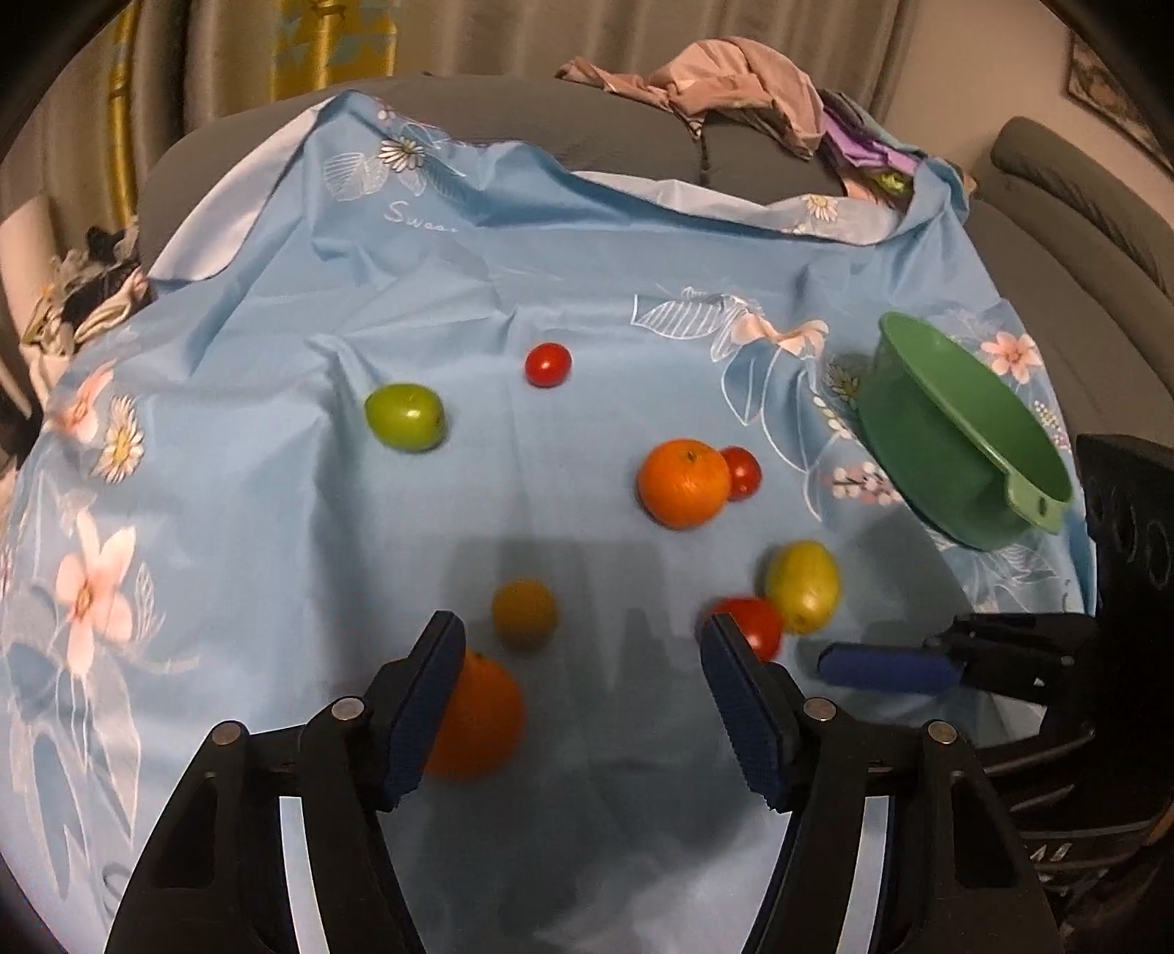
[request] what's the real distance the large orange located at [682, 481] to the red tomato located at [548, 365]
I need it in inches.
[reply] 4.4 in
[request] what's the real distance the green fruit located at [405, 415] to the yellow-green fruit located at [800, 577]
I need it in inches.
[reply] 7.4 in
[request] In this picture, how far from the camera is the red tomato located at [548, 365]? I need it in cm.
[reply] 25.0 cm
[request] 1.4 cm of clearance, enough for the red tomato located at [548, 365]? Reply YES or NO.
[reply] NO
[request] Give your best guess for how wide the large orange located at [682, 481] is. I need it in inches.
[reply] 1.6 in
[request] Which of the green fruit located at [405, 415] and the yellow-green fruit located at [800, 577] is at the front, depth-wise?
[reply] the yellow-green fruit
